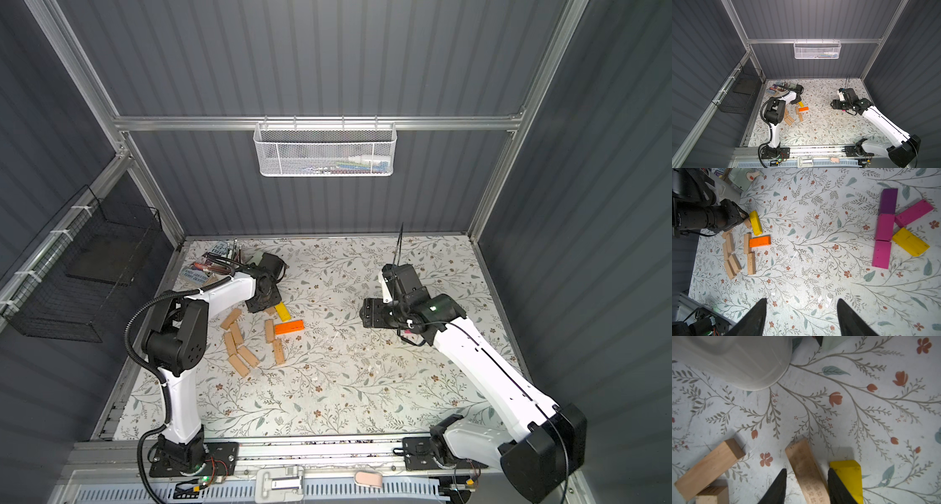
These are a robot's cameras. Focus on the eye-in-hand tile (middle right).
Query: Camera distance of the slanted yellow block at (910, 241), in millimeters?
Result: Approximately 210 millimeters.
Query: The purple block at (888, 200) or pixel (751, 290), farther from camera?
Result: Pixel (751, 290).
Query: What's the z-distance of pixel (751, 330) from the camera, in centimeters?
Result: Approximately 6.9 centimeters.
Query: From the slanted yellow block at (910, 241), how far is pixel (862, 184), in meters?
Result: Approximately 0.180 meters.
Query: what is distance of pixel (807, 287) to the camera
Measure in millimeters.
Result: Approximately 290 millimeters.
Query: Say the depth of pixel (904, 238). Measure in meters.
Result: Approximately 0.215 meters.
